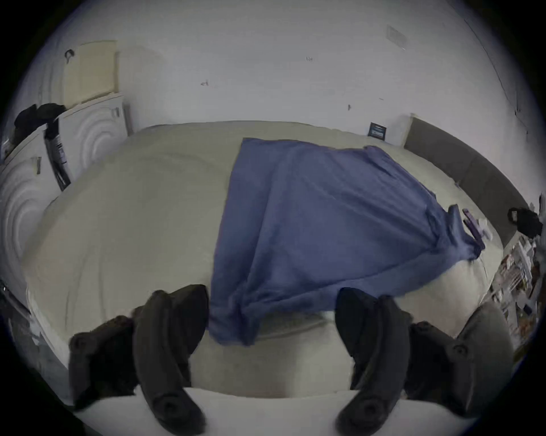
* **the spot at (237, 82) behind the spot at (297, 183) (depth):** 45 cm
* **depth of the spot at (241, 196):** 26 cm
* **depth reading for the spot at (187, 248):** 18 cm
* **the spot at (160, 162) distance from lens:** 35 cm
